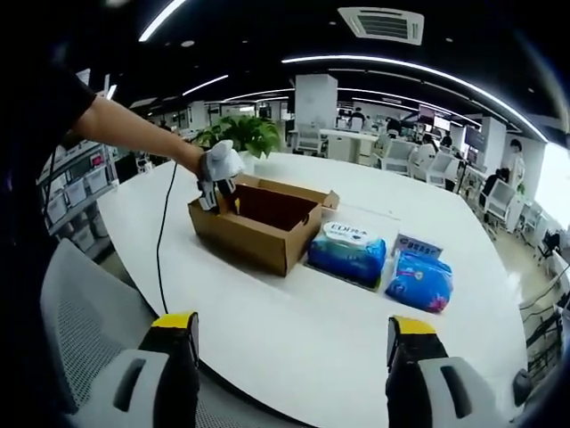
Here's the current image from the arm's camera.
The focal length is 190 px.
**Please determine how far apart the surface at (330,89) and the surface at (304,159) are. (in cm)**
506.3 cm

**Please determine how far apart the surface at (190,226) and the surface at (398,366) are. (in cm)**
56.3 cm

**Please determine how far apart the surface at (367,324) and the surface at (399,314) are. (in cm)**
6.6 cm

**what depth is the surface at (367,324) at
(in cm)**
25.7 cm

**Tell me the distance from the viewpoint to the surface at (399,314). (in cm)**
26.4 cm

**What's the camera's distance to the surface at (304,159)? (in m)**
1.144 m

